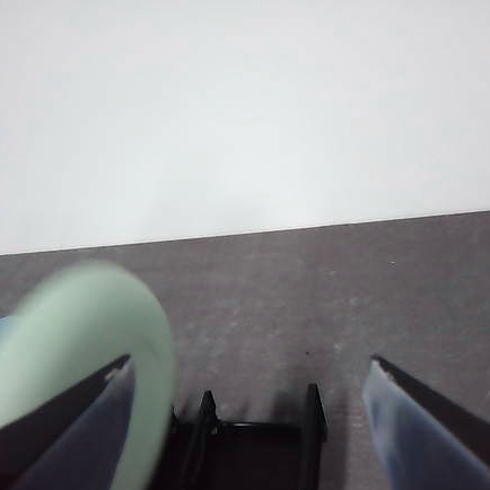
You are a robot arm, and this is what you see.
Sideways, where's the rack at [254, 453] compared to the fingertips in mm? Return JSON. Positive means right. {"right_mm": 4}
Please tell me the depth of the rack at [254, 453] as seen from the camera. Use mm. Return JSON. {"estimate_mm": 539}
in my own camera frame should I move up or down so I'm pointing straight at the rack at [254, 453]
Return JSON. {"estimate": "down"}
